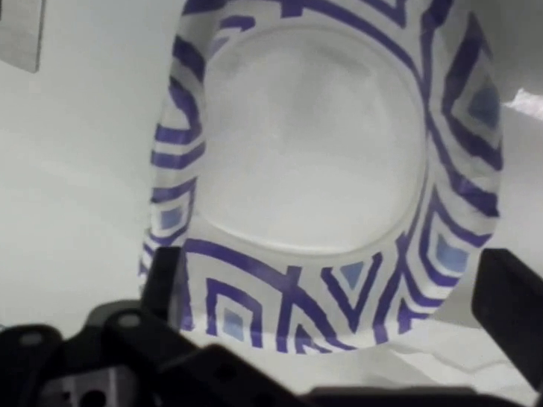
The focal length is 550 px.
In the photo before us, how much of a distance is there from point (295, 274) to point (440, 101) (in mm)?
96

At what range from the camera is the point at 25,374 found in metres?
0.093

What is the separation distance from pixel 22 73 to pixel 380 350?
20.9 cm

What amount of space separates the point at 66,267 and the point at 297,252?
0.131 meters

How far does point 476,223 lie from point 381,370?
12.5cm

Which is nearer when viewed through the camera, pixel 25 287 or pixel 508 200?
pixel 508 200

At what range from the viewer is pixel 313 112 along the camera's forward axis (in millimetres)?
206

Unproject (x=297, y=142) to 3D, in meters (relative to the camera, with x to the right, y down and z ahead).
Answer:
(0.010, -0.024, 0.214)

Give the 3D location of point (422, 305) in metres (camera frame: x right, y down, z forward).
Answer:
(0.055, 0.037, 0.205)

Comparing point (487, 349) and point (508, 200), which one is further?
point (487, 349)

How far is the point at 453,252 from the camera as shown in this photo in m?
0.190

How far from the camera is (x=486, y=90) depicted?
168mm

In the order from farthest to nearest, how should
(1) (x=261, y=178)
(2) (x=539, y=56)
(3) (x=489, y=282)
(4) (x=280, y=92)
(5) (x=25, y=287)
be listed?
(5) (x=25, y=287) > (1) (x=261, y=178) > (4) (x=280, y=92) > (2) (x=539, y=56) > (3) (x=489, y=282)

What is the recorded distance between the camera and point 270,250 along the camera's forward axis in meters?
0.243

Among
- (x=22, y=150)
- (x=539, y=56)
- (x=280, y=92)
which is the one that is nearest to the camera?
(x=539, y=56)

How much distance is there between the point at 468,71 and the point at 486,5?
0.078 feet

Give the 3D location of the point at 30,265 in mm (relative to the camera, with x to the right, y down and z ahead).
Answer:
(-134, 34, 292)

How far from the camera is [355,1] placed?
17.9 centimetres

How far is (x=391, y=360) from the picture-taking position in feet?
0.897

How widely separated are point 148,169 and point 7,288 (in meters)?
0.137

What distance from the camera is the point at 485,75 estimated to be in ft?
0.548

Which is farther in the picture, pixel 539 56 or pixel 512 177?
pixel 512 177

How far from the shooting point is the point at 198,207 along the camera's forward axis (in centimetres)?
23.9
